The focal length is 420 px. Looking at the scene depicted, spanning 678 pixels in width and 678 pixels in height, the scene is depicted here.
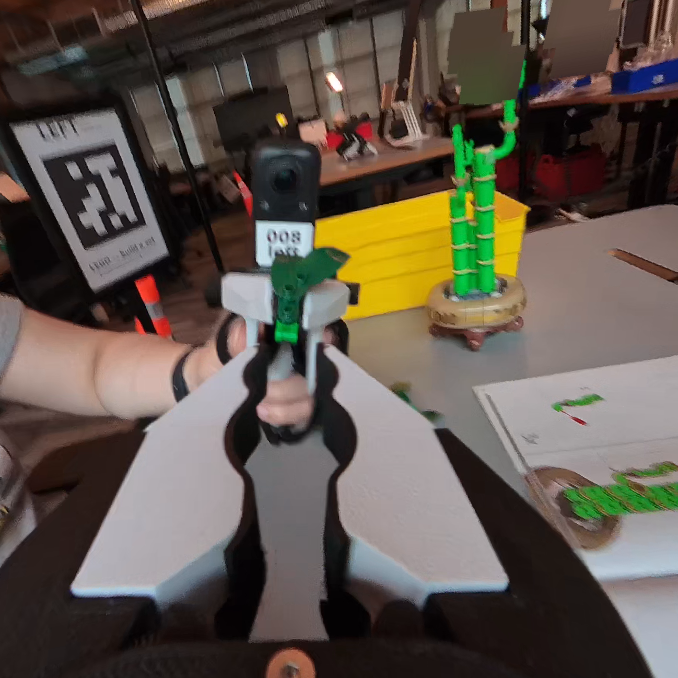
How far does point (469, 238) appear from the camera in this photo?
455 millimetres

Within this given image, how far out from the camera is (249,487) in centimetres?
7.7

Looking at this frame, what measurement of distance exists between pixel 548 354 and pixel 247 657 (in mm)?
440

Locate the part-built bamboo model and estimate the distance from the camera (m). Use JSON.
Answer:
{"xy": [475, 229], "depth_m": 0.444}

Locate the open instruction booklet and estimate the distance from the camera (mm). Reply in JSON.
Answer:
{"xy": [665, 424], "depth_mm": 323}

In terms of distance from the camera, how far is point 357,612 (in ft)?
0.734

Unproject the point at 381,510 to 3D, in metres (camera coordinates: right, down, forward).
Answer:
(0.007, 0.031, 0.074)

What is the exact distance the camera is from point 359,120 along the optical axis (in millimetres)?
2130

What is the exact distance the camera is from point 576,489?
10.94 inches

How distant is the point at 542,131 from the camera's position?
3.807m

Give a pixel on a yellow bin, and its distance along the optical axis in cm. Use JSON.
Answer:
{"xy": [388, 250], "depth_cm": 55.3}

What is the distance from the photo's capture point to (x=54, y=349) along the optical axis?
413 mm

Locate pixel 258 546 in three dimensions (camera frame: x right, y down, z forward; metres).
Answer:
(-0.058, 0.145, 0.273)

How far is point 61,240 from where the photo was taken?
2.247ft
